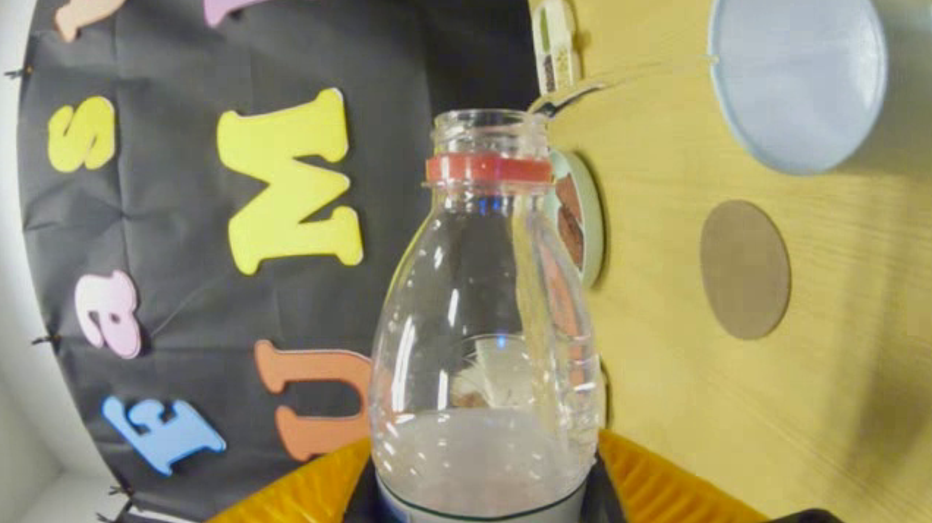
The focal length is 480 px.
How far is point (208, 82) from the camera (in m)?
0.790
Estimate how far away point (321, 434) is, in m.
0.909
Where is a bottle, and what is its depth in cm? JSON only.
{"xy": [482, 377], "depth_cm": 9.9}
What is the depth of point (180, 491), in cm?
97.3
